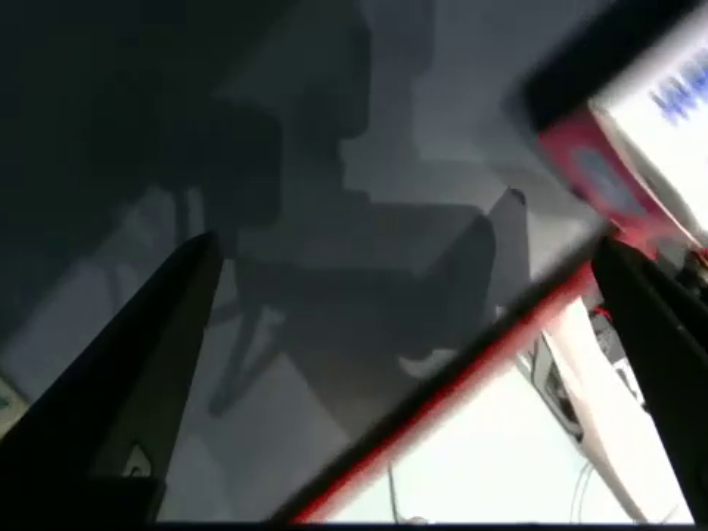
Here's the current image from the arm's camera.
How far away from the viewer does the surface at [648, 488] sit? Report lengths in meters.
About 0.889 meters from the camera.
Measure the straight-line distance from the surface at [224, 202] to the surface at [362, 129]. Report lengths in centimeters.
The distance is about 5.9 centimeters.
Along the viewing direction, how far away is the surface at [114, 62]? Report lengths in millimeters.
It's roughly 183 millimeters from the lens.
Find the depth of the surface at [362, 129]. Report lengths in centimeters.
Looks like 17.6 centimeters.
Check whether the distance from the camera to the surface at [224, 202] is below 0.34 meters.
Yes.
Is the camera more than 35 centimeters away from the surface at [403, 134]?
No.
